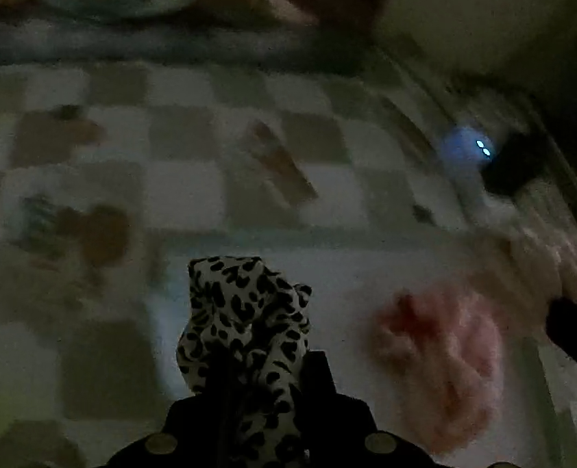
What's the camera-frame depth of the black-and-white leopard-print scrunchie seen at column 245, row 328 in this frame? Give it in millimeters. 118 mm
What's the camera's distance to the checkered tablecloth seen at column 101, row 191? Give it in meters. 0.294 m
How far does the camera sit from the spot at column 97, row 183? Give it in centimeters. 29.7 cm
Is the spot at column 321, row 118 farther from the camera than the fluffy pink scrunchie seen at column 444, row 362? Yes
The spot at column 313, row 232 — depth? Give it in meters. 0.328 m
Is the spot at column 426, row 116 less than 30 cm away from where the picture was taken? No
